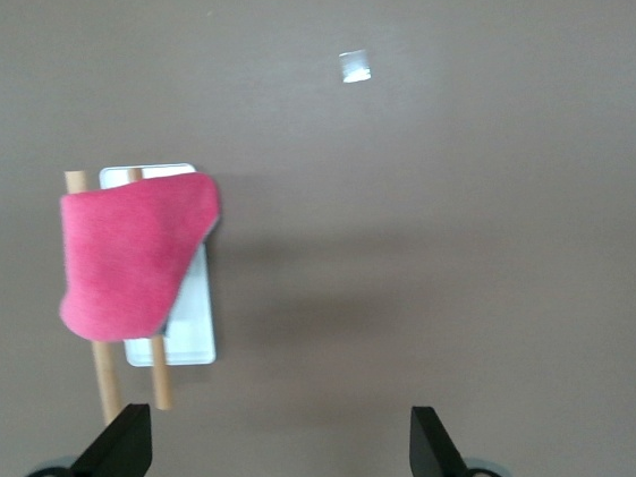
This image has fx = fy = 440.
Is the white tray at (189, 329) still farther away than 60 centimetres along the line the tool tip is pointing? No.
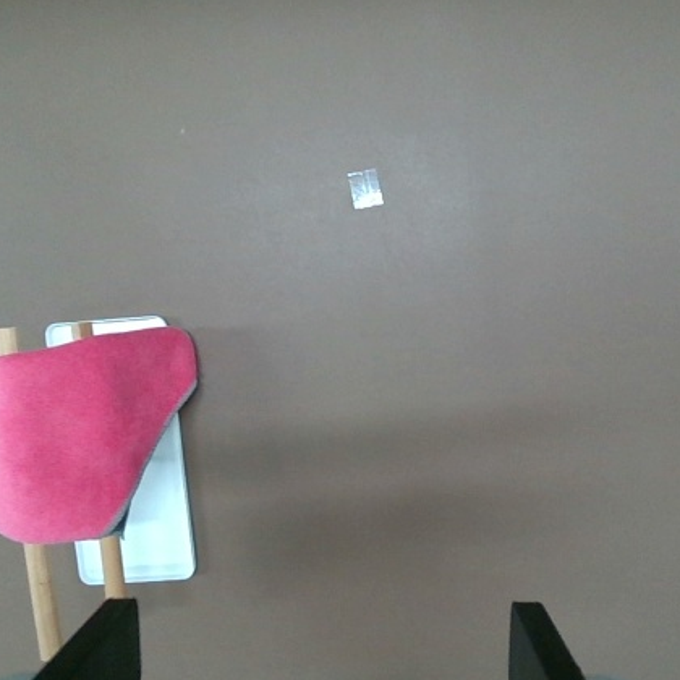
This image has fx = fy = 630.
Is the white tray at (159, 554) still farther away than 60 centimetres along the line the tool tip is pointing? No.
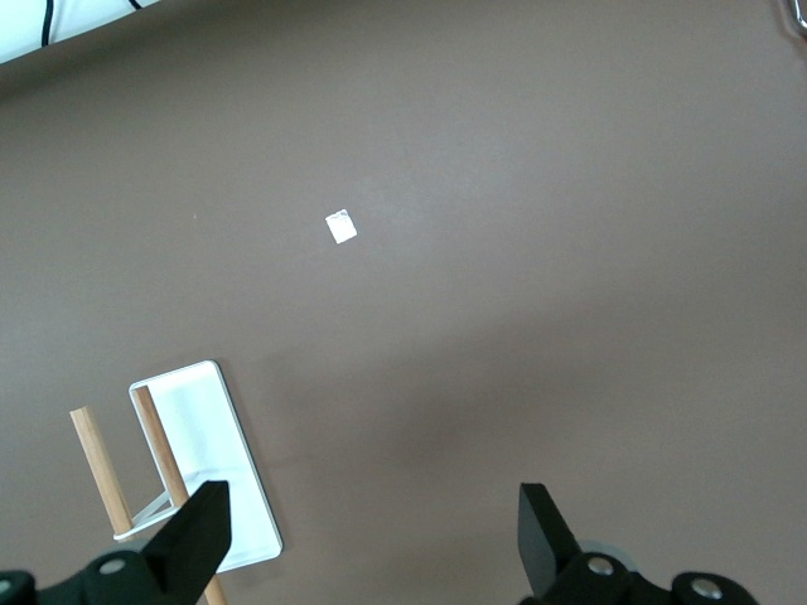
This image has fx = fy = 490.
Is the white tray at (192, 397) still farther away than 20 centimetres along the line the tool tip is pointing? Yes.
